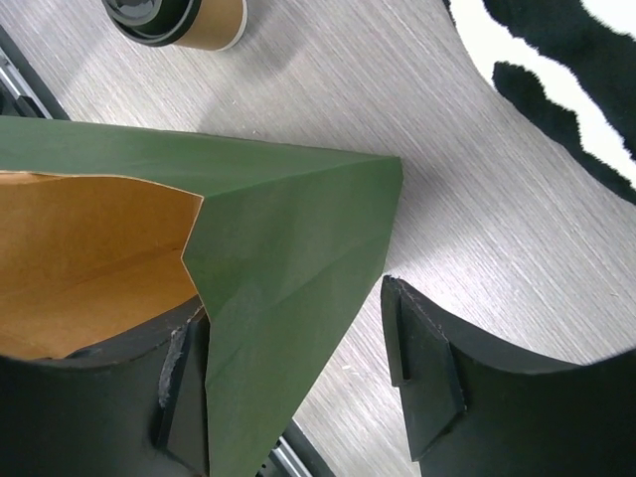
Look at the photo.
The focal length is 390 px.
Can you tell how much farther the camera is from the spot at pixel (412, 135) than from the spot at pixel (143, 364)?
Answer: 25.9 cm
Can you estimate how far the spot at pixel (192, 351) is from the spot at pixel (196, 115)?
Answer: 34.8 cm
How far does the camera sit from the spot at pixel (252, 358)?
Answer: 12.4 cm
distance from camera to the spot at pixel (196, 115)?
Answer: 39.2 cm
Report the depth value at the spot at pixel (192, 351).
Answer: 9.2 cm
